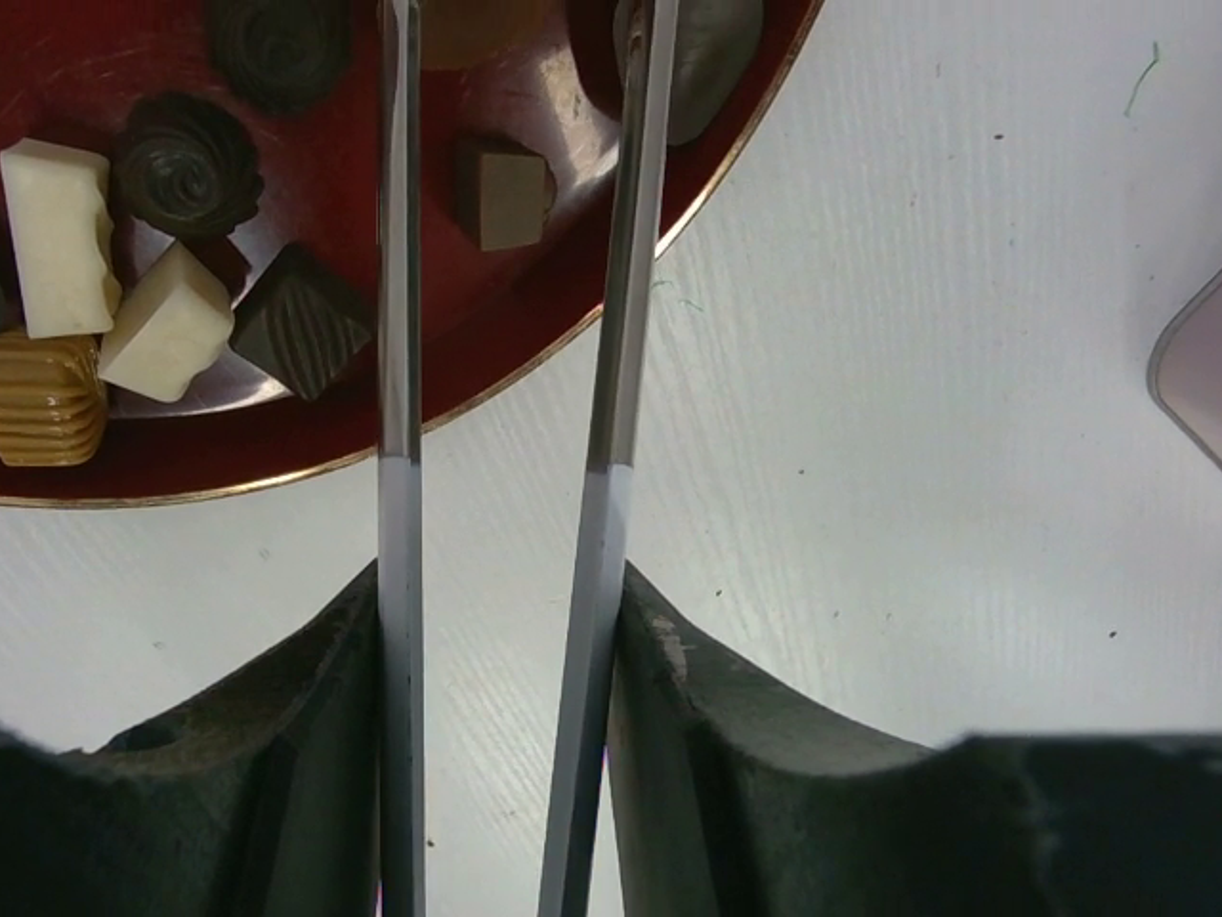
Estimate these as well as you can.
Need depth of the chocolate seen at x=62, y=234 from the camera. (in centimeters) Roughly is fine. 16
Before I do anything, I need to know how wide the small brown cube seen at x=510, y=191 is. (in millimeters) 21
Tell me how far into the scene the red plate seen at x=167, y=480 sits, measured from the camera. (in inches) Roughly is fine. 7
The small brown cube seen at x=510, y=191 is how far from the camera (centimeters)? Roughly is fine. 17
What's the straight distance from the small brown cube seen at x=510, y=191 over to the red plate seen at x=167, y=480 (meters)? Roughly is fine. 0.10
